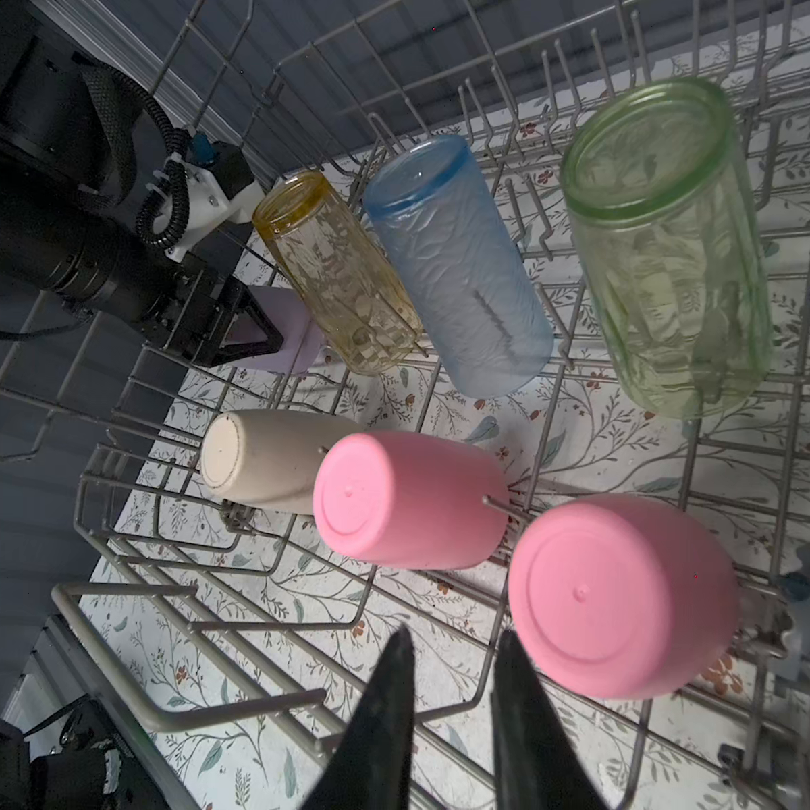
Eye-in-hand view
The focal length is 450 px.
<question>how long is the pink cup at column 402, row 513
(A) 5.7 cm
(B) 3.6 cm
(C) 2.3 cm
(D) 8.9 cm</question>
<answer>D</answer>
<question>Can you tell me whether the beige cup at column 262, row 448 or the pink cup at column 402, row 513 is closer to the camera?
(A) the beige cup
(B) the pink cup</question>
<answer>B</answer>
